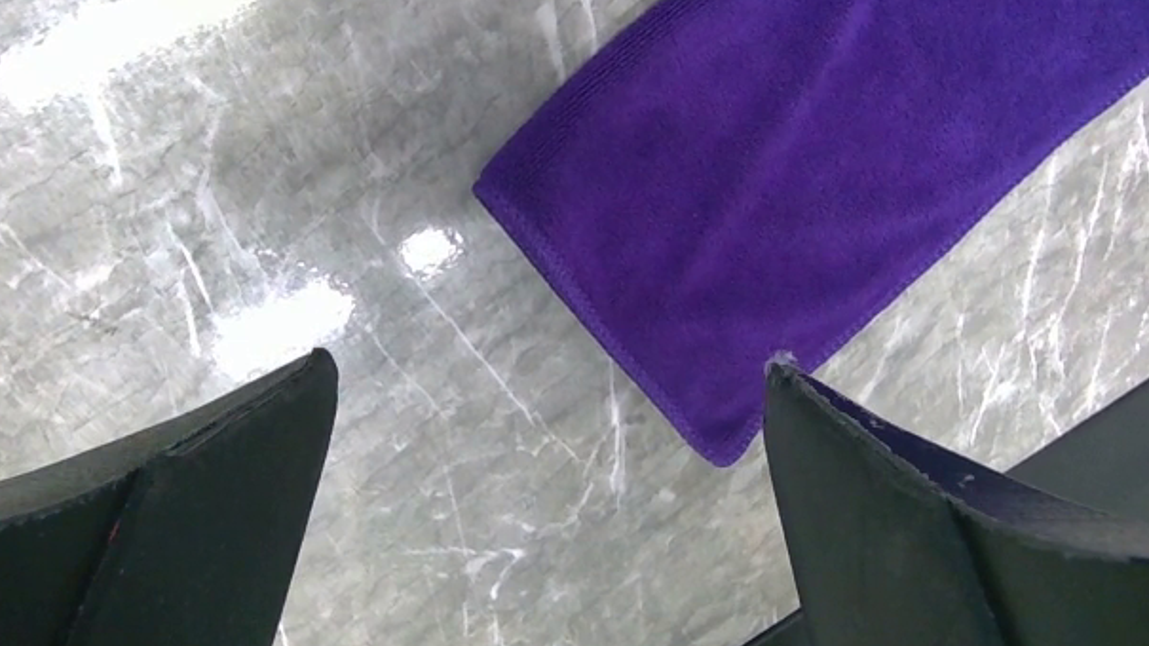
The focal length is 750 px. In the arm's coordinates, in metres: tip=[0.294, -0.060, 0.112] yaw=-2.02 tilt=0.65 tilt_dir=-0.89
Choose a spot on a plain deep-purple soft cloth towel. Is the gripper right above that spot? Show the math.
Plain deep-purple soft cloth towel: pixel (758, 164)
Where the gripper would land: (463, 251)
Offset right in the image ≈ 0.103 m
Offset up in the image ≈ 0.026 m
Image right, in the arm's axes = (cos(yaw), sin(yaw)) = (cos(-2.02), sin(-2.02)) = (-0.434, -0.901)
Image up, in the arm's axes = (-sin(yaw), cos(yaw)) = (0.901, -0.434)
Move = offset right × image right + offset up × image up = 0.103 × (-0.434, -0.901) + 0.026 × (0.901, -0.434) = (-0.021, -0.104) m
Goal = tip + move = (0.294, -0.060) + (-0.021, -0.104) = (0.273, -0.164) m
Length of the move = √((-0.021)² + (-0.104)²) = 0.106 m
Lined up (within 0.02 m)? 0.106 ≥ 0.02, so no
